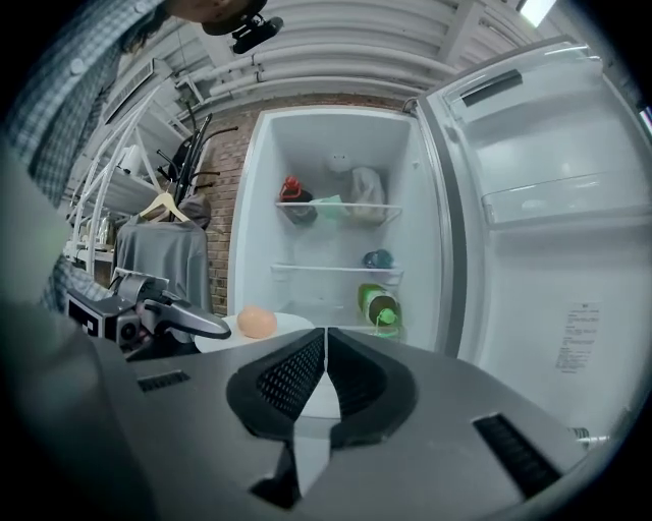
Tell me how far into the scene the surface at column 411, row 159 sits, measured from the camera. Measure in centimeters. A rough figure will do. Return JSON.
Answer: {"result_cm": 36}
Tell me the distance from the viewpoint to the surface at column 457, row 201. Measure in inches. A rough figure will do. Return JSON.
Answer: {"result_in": 9}
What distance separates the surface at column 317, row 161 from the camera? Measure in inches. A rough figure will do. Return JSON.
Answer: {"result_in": 20}
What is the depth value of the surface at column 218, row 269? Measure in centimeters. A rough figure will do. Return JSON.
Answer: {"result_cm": 87}
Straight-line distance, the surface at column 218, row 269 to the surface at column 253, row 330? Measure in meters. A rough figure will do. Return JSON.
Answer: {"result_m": 0.92}
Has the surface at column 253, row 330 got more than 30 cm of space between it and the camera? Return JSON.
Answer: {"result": false}
